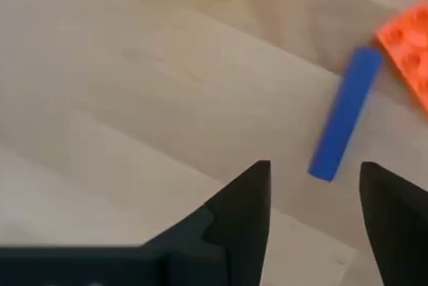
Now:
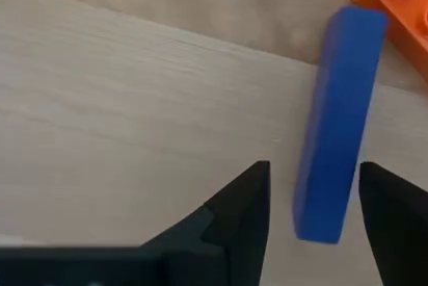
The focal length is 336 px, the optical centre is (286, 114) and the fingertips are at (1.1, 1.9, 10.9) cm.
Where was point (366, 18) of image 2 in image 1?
[368, 56]
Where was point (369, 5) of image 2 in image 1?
[378, 47]
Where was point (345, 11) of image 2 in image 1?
[358, 49]
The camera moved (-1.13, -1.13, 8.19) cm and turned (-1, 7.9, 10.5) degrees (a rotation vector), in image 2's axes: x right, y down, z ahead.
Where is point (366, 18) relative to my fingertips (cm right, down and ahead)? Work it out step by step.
Match in image 1: (368, 56)
Lens distortion: small
Without the rotation = (368, 56) rotated by (1, -7.9, -10.5) degrees = (309, 42)
Disparity in x = 309 - 366 = -57 px
Pixels from centre = 309 - 286 = 23 px
Depth = (focal length * move right - pixels from centre * move ahead) / disparity = (336 * (-1.13) - 23 * 8.19) / (-57) = (-379.68 - 188.37) / (-57) = -568.05 / (-57) = 10.0 cm
Right of the camera = (x - centre x) * depth / focal length = (366 - 286) * 10.0 / 336 = 2.4 cm
Down from the camera = (y - centre y) * depth / focal length = (18 - 114) * 10.0 / 336 = -2.9 cm
Offset = (right, down, depth) - fingertips = (2.4, -2.9, 10.0) - (1.1, 1.9, 10.9) = (1.3, -4.8, -0.9) cm
If I closed now, would that point be between the fingertips? no
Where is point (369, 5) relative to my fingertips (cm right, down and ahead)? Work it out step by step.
Match in image 1: (378, 47)
Lens distortion: small
Without the rotation = (378, 47) rotated by (1, -7.9, -10.5) degrees = (316, 31)
Disparity in x = 316 - 369 = -53 px
Pixels from centre = 316 - 286 = 30 px
Depth = (focal length * move right - pixels from centre * move ahead) / disparity = (336 * (-1.13) - 30 * 8.19) / (-53) = (-379.68 - 245.7) / (-53) = -625.38 / (-53) = 11.8 cm
Right of the camera = (x - centre x) * depth / focal length = (369 - 286) * 11.8 / 336 = 2.9 cm
Down from the camera = (y - centre y) * depth / focal length = (5 - 114) * 11.8 / 336 = -3.8 cm
Offset = (right, down, depth) - fingertips = (2.9, -3.8, 11.8) - (1.1, 1.9, 10.9) = (1.8, -5.7, 0.9) cm
If I closed now, would that point be between the fingertips? no
